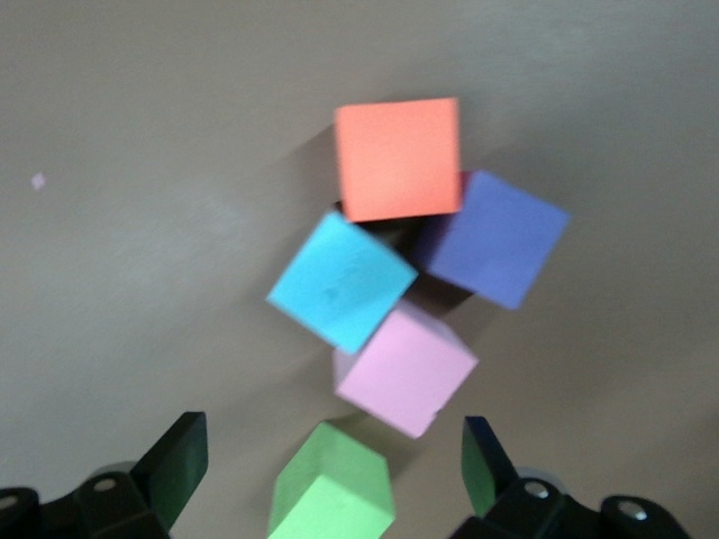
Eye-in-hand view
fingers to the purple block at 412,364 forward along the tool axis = 3 in
